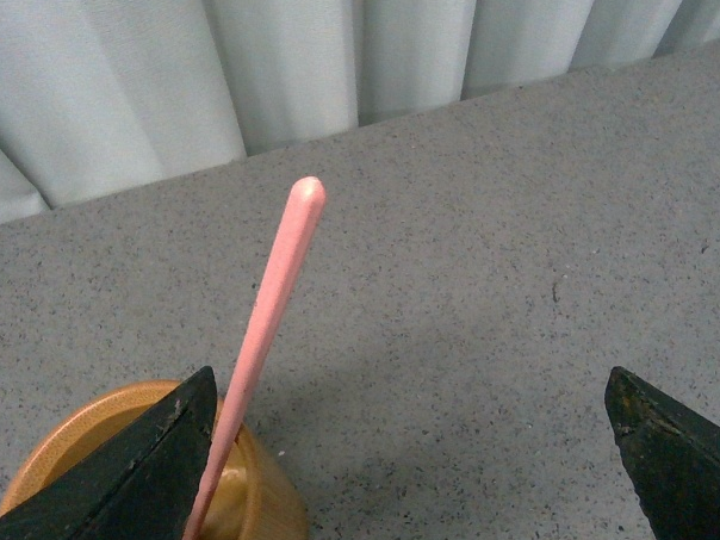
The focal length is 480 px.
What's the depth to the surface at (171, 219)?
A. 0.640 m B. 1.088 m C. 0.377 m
C.
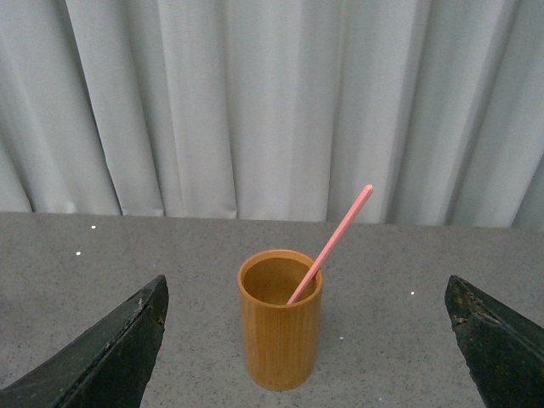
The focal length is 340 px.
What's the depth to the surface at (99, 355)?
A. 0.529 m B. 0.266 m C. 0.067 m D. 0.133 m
C.
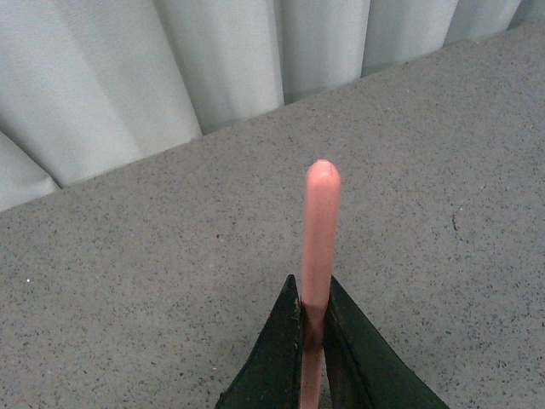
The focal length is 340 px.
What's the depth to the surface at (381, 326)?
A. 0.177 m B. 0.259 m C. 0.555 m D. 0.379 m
B.
